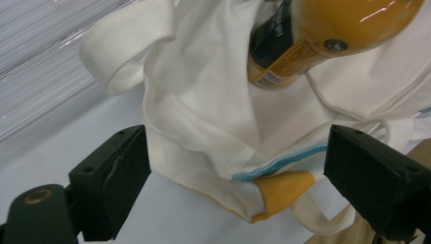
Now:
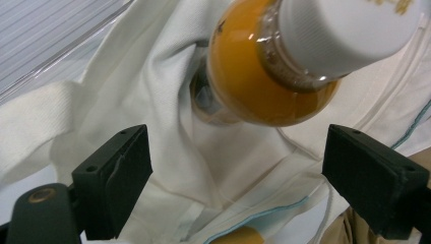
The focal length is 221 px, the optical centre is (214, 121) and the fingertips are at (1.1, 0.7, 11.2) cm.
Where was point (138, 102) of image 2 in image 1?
[207, 43]
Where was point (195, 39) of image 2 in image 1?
out of view
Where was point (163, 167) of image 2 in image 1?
[224, 106]
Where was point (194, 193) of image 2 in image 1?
[247, 138]
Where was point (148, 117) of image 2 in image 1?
[216, 57]
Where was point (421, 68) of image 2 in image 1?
out of view
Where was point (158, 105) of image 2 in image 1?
[230, 42]
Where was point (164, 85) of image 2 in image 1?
[238, 24]
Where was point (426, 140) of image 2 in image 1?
out of view
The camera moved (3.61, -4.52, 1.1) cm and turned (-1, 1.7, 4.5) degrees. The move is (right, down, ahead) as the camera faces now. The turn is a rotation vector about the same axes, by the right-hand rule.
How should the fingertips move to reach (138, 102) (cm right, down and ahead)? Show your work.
Match in image 1: (207, 43)
Lens distortion: small
With the camera's turn undone = (207, 43) rotated by (1, -1.7, -4.5) degrees = (194, 40)
Disparity in y = 40 − 102 = -62 px
Pixels from centre = 40 − 121 = -81 px
Depth = (focal length × move down − pixels from centre × move ahead) ÷ disparity = (221 × (-4.52) − (-81) × 1.1) ÷ (-62) = (-998.92 − (-89.1)) ÷ (-62) = -909.82 ÷ (-62) = 14.7 cm
Right of the camera = (x − centre x) × depth ÷ focal length = (138 − 214) × 14.7 ÷ 221 = -5.1 cm
Down from the camera = (y − centre y) × depth ÷ focal length = (102 − 121) × 14.7 ÷ 221 = -1.3 cm
From the fingertips = (right, down, depth) − fingertips = (-5.1, -1.3, 14.7) − (1.1, 0.7, 11.2) = (-6.2, -2.0, 3.5) cm
Would the fingertips close on that exact spot? no
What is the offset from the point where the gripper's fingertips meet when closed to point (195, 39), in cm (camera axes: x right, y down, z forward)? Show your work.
Match in image 1: out of view, so can't triangulate
Depth by eye ≈ 13.5 cm
Right of the camera = (x − centre x) × depth ÷ focal length = (195 − 214) × 13.5 ÷ 221 = -1.2 cm
Down from the camera = (y − centre y) × depth ÷ focal length = (39 − 121) × 13.5 ÷ 221 = -5.0 cm
From the fingertips = (right, down, depth) − fingertips = (-1.2, -5.0, 13.5) − (1.1, 0.7, 11.2) = (-2.3, -5.7, 2.3) cm
Would the fingertips close on that exact spot? no
